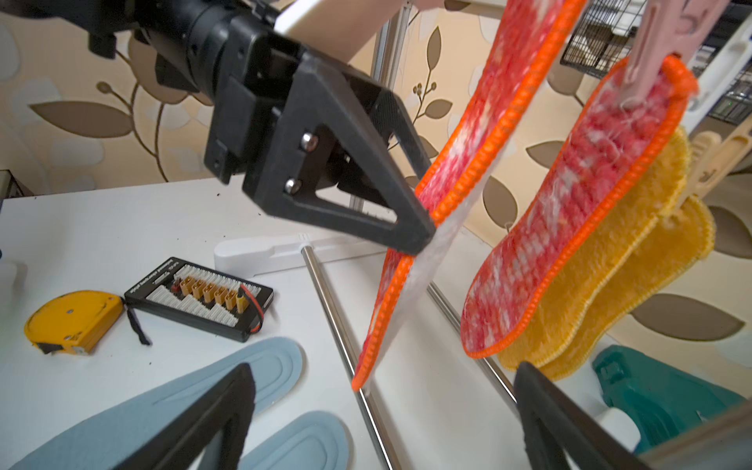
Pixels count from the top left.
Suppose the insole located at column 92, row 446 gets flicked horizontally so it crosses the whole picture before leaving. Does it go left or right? Right.
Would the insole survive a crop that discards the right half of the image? Yes.
